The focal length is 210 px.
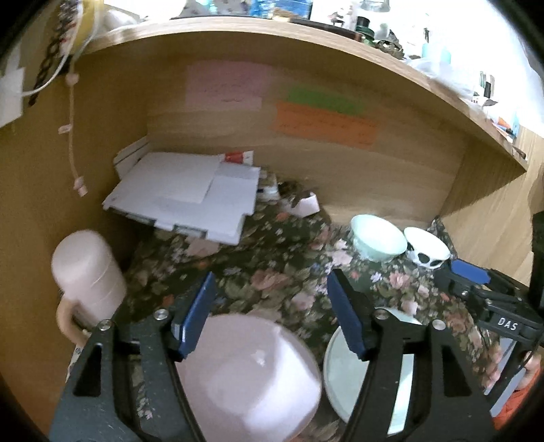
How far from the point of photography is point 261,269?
0.349 m

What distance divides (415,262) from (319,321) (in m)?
0.300

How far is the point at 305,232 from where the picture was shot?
371 mm

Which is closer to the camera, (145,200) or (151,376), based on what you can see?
(151,376)

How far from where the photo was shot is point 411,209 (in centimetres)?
48.0

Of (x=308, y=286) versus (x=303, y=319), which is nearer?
(x=303, y=319)

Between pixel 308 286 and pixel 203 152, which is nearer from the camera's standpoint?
pixel 308 286

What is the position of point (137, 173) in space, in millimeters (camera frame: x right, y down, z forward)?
(-218, -74, 280)

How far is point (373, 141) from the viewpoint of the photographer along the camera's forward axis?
378 mm

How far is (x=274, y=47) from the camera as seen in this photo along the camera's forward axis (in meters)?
0.246

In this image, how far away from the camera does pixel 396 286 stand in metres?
0.352

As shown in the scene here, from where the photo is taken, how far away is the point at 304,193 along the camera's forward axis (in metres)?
0.385

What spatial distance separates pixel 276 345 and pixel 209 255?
18.4 centimetres

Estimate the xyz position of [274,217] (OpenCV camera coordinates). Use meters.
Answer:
(0.003, -0.004, 0.325)

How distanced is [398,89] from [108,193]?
1.732 ft

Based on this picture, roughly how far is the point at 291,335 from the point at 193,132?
14.78 inches

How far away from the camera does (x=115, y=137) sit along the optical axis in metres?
0.241

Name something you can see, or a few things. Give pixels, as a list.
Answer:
- pink mug (88, 275)
- pink plate (252, 374)
